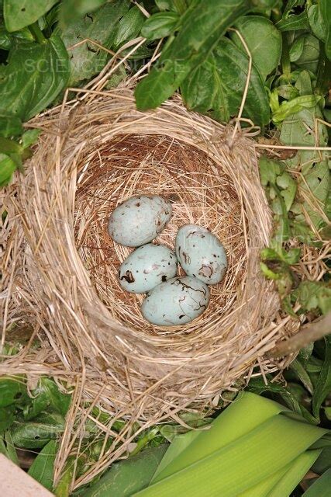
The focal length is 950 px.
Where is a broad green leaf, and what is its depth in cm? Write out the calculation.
Location: (243, 458)
Edges: (137, 495), (326, 430)
Apparent span = sqrt((326 - 137)**2 + (495 - 430)**2) = 200 px
Physical span ~ 7.2 cm
Depth = focal length * physical span / apparent span = 950 * 7.2 / 200 = 34.2 cm
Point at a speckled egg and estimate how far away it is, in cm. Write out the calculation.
Location: (176, 301)
Edges: (142, 313), (208, 290)
Apparent span = sqrt((208 - 142)**2 + (313 - 290)**2) = 70 px
Physical span ~ 2.8 cm
Depth = focal length * physical span / apparent span = 950 * 2.8 / 70 = 38.0 cm
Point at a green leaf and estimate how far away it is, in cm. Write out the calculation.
Location: (226, 86)
Edges: (193, 69), (268, 109)
Apparent span = sqrt((268 - 193)**2 + (109 - 69)**2) = 85 px
Physical span ~ 3.1 cm
Depth = focal length * physical span / apparent span = 950 * 3.1 / 85 = 34.6 cm
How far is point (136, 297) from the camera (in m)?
0.406
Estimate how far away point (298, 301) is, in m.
0.352
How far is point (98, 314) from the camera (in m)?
0.356
